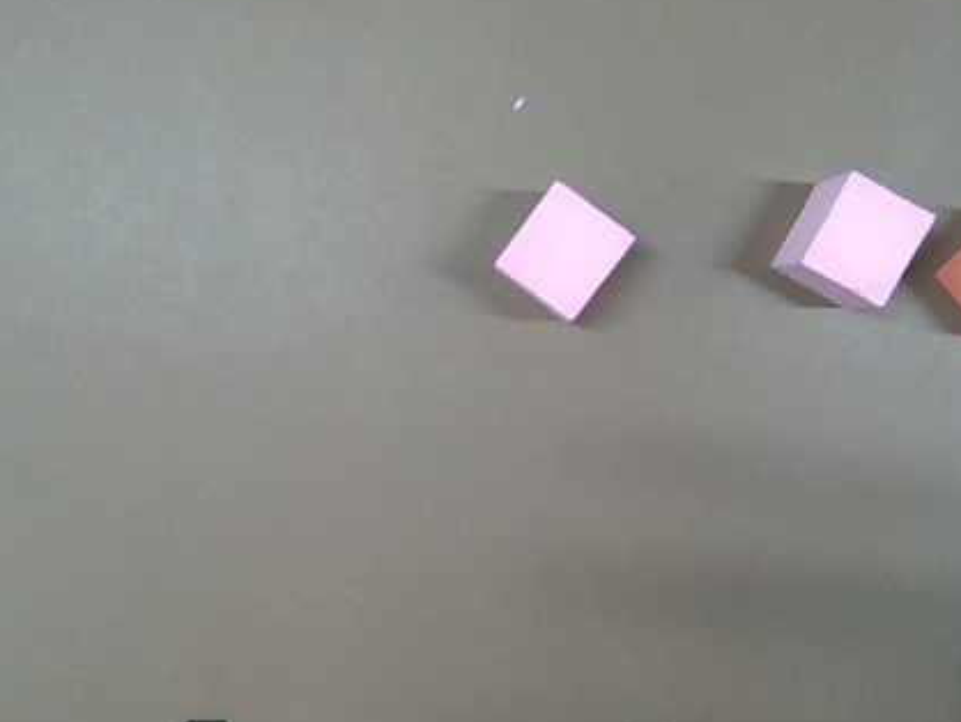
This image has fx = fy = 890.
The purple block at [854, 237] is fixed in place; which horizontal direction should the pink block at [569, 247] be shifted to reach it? right
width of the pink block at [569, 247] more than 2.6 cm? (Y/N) Y
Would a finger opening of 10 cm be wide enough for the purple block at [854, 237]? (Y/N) Y
